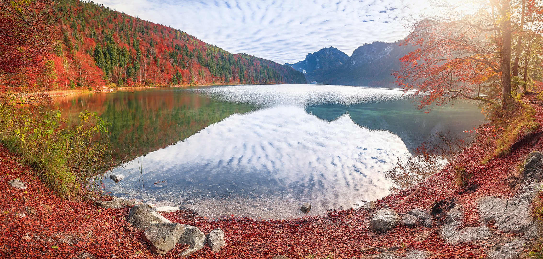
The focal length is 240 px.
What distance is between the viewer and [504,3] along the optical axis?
364 inches

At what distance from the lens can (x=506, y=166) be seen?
7602 mm

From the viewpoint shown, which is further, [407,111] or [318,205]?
[407,111]

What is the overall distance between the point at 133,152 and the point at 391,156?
1752 cm

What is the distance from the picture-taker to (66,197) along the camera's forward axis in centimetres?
684

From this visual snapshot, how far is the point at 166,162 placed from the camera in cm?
1472

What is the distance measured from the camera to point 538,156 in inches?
257

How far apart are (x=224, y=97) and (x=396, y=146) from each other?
2012 inches

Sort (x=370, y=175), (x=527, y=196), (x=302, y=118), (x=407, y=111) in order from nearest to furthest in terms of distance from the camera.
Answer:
(x=527, y=196), (x=370, y=175), (x=302, y=118), (x=407, y=111)

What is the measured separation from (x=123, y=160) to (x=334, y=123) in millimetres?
22333

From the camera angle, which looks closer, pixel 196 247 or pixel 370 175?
pixel 196 247

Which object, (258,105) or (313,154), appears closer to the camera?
(313,154)

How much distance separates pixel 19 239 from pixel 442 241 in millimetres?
8525

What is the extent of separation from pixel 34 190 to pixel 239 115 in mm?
28530

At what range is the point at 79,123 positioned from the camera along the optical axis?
23.9 meters

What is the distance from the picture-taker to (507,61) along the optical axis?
33.7ft

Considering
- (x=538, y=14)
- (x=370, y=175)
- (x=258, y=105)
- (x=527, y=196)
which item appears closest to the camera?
(x=527, y=196)

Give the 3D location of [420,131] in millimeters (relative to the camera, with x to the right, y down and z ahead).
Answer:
(15095, 207, 24641)

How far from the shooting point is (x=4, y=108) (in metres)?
8.45

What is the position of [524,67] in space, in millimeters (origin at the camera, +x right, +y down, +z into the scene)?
(15584, -3796, 14922)

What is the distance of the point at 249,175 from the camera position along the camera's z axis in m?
13.1

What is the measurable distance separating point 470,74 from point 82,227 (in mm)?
17284

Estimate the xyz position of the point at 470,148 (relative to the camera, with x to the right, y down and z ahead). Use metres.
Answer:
(12.70, 1.23, 15.49)
